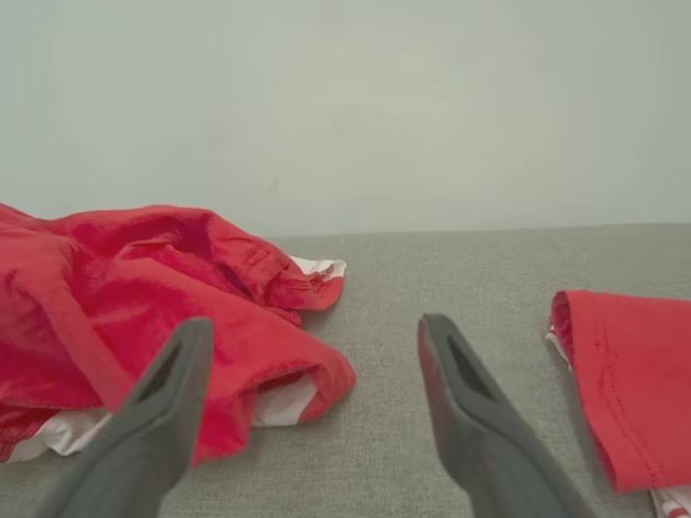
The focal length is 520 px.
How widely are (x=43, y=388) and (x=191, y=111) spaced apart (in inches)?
18.25

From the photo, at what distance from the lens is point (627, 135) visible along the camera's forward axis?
607 millimetres

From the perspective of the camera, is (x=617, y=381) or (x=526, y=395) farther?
(x=526, y=395)

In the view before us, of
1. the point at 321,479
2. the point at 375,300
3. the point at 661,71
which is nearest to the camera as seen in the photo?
the point at 321,479

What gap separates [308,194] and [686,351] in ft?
1.555

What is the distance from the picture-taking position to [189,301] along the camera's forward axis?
0.801 ft

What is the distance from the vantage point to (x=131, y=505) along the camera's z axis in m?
0.067

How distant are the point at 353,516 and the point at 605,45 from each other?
22.15 inches

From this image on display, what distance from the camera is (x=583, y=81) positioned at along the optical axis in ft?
1.929

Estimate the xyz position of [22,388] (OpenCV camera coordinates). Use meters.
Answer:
(-0.146, 0.058, 0.222)

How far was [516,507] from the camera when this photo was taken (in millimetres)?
67

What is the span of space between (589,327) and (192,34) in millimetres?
522

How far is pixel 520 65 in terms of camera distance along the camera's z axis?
0.586 m

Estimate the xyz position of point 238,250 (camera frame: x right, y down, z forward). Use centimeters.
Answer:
(-5.9, -0.5, 28.7)

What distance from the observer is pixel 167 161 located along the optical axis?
2.129 feet

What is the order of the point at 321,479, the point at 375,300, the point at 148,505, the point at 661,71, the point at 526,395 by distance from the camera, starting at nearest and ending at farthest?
1. the point at 148,505
2. the point at 321,479
3. the point at 526,395
4. the point at 375,300
5. the point at 661,71

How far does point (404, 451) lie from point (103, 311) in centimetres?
16.1

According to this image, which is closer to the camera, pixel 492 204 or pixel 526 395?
pixel 526 395

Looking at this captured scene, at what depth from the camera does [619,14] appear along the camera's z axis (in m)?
0.561

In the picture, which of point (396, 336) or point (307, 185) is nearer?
point (396, 336)

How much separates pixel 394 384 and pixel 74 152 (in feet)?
1.829

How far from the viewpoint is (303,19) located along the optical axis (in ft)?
1.904

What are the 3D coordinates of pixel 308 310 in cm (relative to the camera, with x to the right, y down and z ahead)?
(-2.5, 3.5, 35.2)
